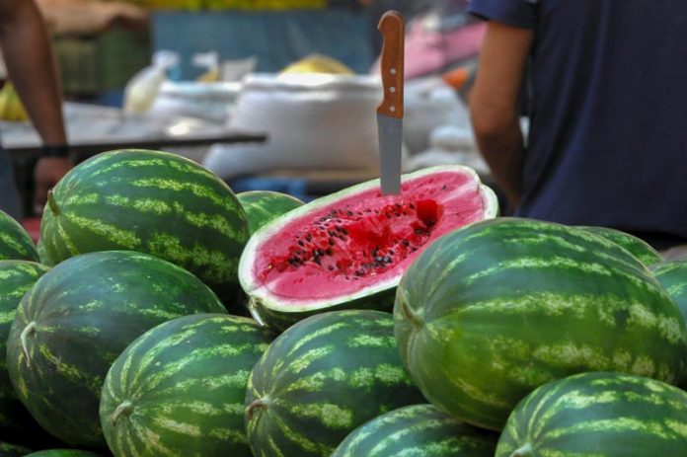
<question>what depth is the watermelon at 355,243 at</question>
<answer>The depth is 2.07 meters.</answer>
<question>Tell me which of the whole watermelon at 92,332 and the surface at 504,308 sits nearer to the lens.</question>
<answer>That's the surface at 504,308.</answer>
<question>the depth at the knife?</question>
<answer>Its depth is about 2.00 meters.</answer>
<question>What is the Euclidean distance between the knife at 391,101 and the surface at 186,236?</question>
<answer>Roughly 0.35 meters in a straight line.</answer>
<question>Measure the straight-line distance from the whole watermelon at 92,332 to the surface at 504,308.</question>
<answer>approx 0.57 meters</answer>
<question>What's the camera depth reading for the surface at 171,381?</question>
<answer>Estimated at 1.85 meters.</answer>
